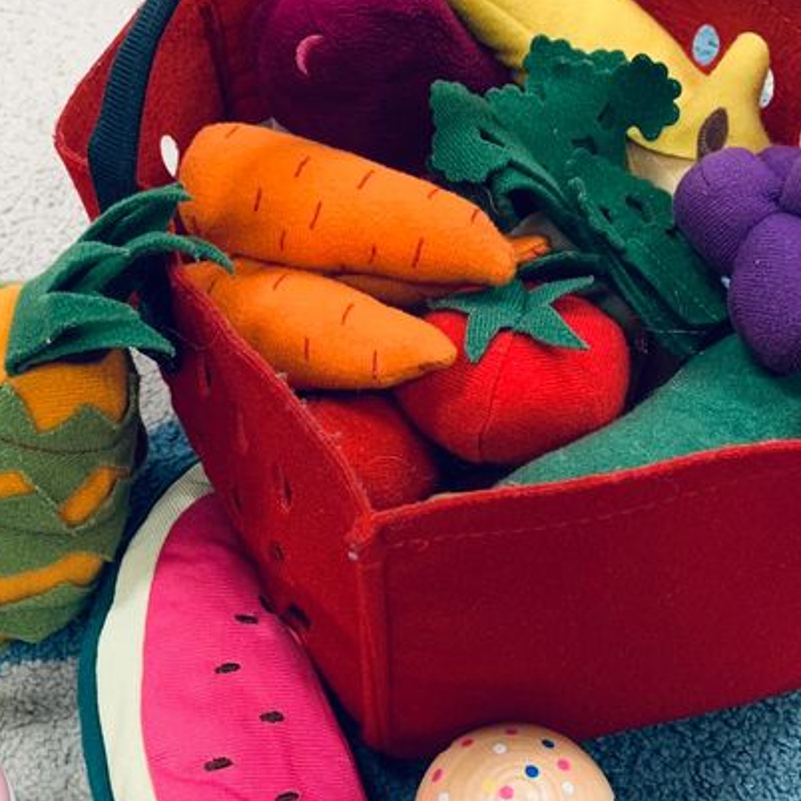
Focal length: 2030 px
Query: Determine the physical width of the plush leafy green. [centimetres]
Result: 7.4 cm
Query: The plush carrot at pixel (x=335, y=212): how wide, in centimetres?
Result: 3.8 cm
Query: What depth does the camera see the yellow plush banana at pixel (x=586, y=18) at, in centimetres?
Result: 71.6 cm
